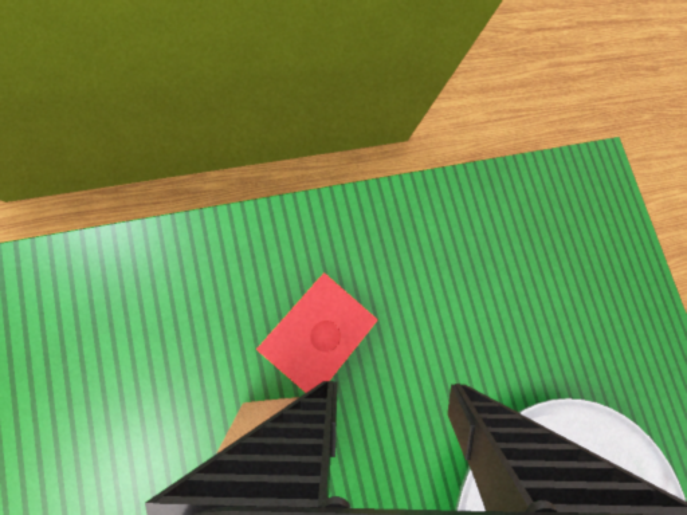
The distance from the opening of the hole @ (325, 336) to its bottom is 0.6 centimetres.
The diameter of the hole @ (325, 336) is 3.2 centimetres.
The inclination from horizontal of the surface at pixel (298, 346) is 0°.
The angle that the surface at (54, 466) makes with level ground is 0°.
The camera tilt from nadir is 14°.
